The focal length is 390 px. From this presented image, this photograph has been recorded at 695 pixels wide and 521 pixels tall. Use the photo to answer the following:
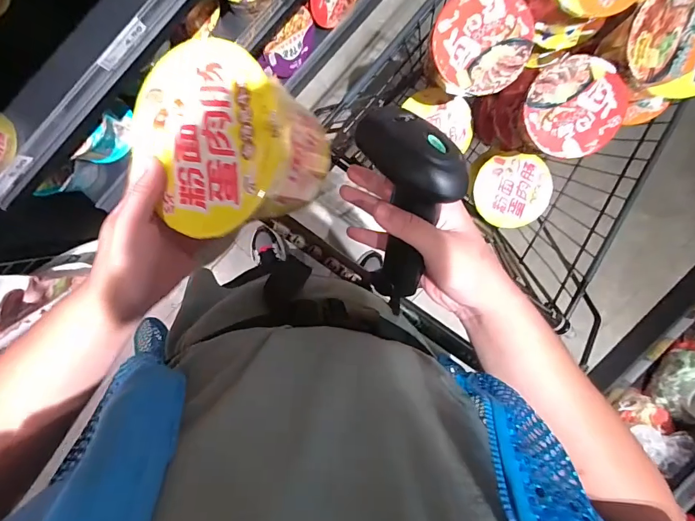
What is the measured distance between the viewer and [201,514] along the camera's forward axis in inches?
6.93

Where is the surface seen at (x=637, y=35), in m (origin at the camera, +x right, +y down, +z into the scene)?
(0.364, -0.281, 0.495)

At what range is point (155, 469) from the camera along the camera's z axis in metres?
0.182

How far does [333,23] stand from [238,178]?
1045 millimetres

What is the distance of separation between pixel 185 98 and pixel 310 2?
92.1cm

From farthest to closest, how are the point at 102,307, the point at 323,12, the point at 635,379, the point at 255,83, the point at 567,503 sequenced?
the point at 635,379 → the point at 323,12 → the point at 102,307 → the point at 255,83 → the point at 567,503

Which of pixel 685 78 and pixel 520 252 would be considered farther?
pixel 520 252

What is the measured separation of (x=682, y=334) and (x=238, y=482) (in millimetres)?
1510

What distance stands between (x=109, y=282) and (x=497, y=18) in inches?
21.90

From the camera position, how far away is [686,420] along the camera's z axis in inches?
44.45

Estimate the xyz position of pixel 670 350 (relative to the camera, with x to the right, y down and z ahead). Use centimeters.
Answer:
(101.0, 28.3, 123.6)

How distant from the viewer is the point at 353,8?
1141 millimetres

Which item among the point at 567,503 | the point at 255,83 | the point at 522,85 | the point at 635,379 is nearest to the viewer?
the point at 567,503

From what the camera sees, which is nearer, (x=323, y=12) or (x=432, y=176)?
(x=432, y=176)

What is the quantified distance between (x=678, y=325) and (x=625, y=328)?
165 millimetres

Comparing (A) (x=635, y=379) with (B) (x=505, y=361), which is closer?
(B) (x=505, y=361)

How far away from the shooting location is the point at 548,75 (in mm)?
539

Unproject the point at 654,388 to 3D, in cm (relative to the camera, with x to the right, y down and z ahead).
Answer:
(96.2, 40.2, 123.7)

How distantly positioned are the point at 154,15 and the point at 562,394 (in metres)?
0.733

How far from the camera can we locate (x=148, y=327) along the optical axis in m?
0.499

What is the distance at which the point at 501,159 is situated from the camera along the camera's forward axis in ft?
2.475

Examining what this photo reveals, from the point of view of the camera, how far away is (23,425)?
0.285 metres

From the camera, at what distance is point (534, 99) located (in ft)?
1.800
